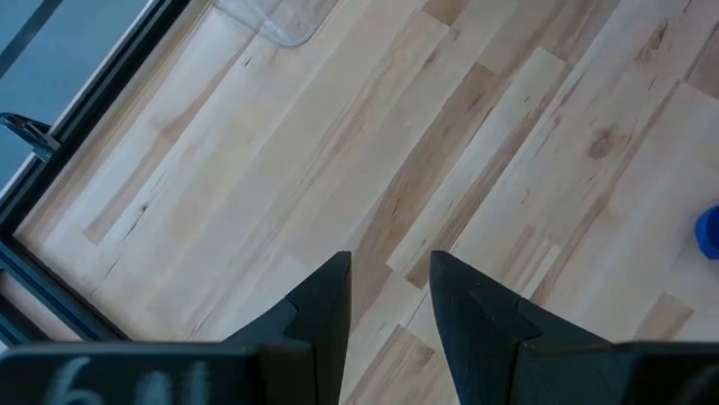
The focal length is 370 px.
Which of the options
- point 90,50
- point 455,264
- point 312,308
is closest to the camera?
point 312,308

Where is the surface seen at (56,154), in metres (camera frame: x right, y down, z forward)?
(-0.337, -0.056, 0.397)

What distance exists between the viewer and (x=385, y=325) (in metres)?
0.36

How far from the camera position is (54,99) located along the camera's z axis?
139.9 cm

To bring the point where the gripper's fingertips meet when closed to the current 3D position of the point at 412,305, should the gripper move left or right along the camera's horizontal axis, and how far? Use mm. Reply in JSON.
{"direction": "right", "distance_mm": 40}

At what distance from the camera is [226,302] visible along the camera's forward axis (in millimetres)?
377

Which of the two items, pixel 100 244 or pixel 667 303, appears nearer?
pixel 667 303

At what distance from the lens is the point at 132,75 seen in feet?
1.38

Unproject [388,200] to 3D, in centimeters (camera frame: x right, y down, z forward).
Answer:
(2.7, -0.5, 37.5)

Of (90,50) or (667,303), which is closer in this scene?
(667,303)

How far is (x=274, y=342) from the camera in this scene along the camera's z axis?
2.22 inches

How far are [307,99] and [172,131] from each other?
0.517 ft

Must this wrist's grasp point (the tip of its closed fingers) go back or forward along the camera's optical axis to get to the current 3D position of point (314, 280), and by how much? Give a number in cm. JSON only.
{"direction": "back", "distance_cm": 2.6}

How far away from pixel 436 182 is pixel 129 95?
364mm

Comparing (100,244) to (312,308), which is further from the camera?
(100,244)

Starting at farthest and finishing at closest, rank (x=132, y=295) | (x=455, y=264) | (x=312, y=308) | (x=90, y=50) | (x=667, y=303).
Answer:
(x=90, y=50) → (x=132, y=295) → (x=667, y=303) → (x=455, y=264) → (x=312, y=308)

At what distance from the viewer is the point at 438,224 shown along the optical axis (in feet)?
1.20

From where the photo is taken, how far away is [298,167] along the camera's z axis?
1.275ft

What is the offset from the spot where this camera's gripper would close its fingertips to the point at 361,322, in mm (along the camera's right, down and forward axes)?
(-11, 97, 252)

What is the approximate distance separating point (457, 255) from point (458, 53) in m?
0.21

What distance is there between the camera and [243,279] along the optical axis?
0.38 metres

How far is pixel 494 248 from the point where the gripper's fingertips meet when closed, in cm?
27.8

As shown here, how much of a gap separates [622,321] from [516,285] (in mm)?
102

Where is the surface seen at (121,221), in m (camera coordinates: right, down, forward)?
(-0.266, 0.017, 0.400)

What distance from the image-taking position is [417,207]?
371mm

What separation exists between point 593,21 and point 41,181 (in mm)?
629

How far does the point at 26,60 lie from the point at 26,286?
1587 mm
